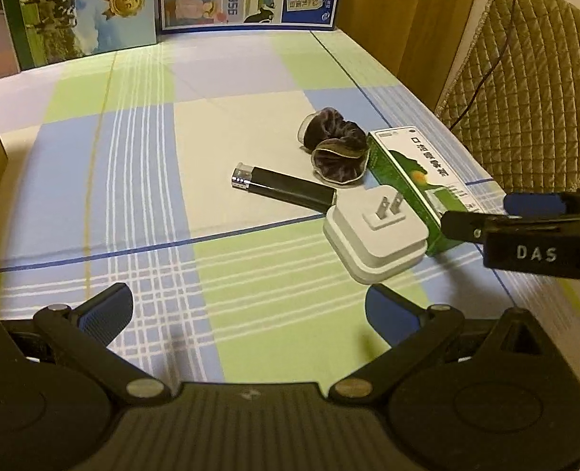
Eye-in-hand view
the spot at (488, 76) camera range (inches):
26.1
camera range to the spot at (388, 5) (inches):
24.2
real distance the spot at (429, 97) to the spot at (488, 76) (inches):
9.7
